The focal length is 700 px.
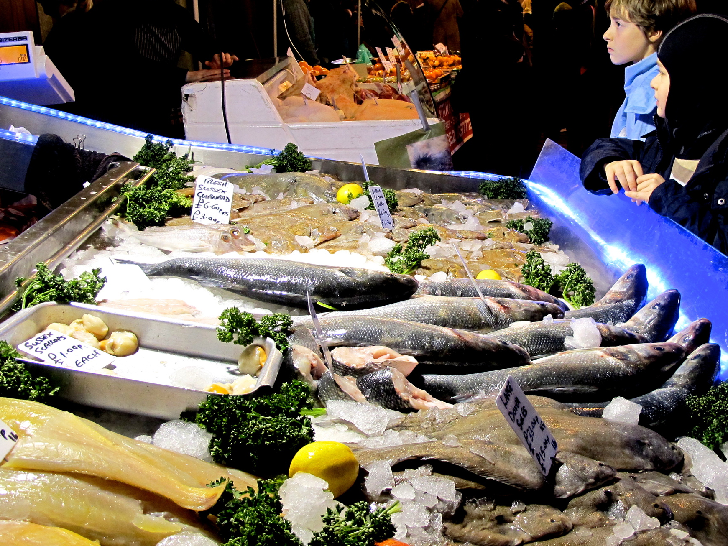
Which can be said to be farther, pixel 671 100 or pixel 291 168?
pixel 291 168

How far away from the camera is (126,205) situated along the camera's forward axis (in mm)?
4072

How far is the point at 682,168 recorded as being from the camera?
3.10m

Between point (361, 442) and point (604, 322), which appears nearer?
point (361, 442)

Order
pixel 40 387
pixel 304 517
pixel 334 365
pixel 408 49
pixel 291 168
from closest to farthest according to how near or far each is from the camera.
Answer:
1. pixel 304 517
2. pixel 40 387
3. pixel 334 365
4. pixel 291 168
5. pixel 408 49

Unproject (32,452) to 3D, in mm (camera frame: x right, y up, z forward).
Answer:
(-771, -418, 1721)

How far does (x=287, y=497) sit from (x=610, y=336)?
1.55 meters

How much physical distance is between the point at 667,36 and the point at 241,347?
219 centimetres

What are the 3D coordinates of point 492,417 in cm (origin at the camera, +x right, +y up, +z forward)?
(40, -44, 217)

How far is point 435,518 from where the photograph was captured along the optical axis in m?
1.86

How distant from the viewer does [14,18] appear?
326 inches

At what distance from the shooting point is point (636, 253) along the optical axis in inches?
133

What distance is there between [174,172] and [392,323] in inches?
98.1

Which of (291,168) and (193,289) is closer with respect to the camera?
(193,289)

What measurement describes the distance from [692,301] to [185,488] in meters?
2.15

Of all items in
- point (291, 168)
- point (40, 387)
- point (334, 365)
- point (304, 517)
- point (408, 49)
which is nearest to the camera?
point (304, 517)

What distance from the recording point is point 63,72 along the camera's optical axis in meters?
6.58

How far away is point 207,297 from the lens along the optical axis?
125 inches

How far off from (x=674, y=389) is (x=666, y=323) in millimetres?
509

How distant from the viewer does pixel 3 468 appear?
66.3 inches

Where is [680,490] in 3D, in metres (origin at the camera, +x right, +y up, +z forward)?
(0.90, -0.62, 1.98)

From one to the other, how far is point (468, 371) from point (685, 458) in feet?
2.63

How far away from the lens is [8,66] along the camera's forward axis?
4955 millimetres
